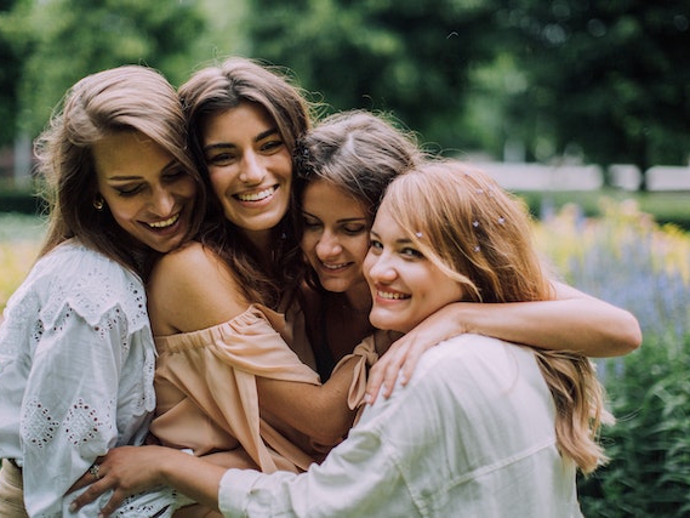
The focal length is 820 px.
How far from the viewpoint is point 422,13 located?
1637 cm

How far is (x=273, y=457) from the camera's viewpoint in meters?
2.45

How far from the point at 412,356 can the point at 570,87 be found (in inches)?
577

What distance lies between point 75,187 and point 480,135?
3837 cm

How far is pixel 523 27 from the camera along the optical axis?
16.5 m

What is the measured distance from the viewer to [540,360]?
90.0 inches

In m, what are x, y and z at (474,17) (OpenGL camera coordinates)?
(2.62, 4.88, -16.52)

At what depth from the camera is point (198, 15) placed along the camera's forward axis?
642 inches

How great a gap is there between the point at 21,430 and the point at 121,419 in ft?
0.96

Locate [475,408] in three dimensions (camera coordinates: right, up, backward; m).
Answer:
(0.32, -0.37, -2.02)

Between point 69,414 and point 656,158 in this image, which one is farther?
point 656,158

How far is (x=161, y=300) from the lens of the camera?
249 centimetres

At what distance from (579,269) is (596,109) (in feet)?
33.5

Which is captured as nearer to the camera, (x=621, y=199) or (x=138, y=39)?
(x=621, y=199)

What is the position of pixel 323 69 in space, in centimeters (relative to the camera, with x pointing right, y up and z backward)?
(-44, 385, -1659)

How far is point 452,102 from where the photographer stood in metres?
17.5

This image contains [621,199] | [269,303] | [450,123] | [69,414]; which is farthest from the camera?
[450,123]

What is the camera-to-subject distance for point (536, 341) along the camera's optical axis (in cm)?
225

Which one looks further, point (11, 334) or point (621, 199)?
point (621, 199)

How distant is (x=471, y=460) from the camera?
204 cm

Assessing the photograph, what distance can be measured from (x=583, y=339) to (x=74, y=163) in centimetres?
165

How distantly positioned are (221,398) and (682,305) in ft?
9.55

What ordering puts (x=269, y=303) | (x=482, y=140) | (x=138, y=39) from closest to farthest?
(x=269, y=303) → (x=138, y=39) → (x=482, y=140)
